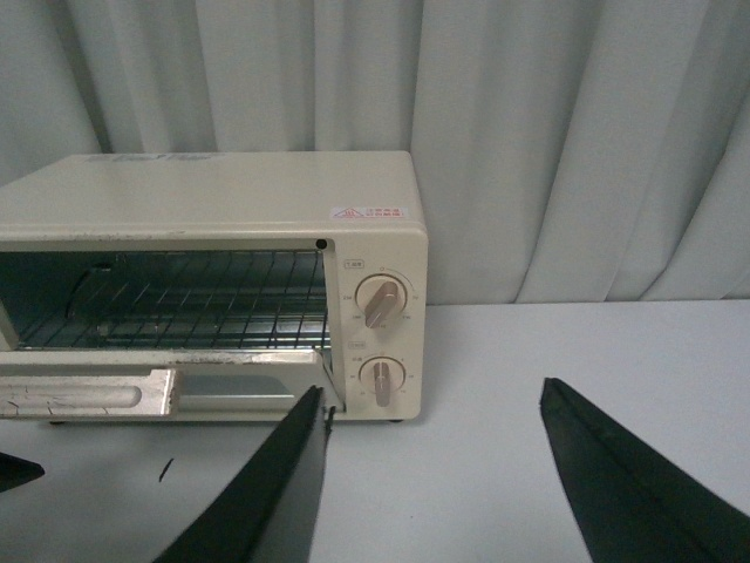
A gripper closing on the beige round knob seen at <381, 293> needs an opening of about 36mm.
